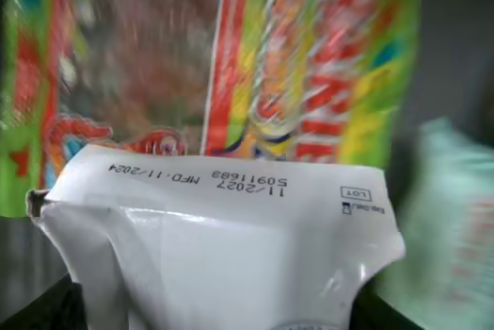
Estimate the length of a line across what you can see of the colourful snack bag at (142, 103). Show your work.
True size: about 18.0 cm
Edges: (2, 103), (398, 103)
Size in pixels = 398 - 2 = 396 px
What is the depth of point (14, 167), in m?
0.141
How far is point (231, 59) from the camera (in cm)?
12.0
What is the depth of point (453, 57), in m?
0.136
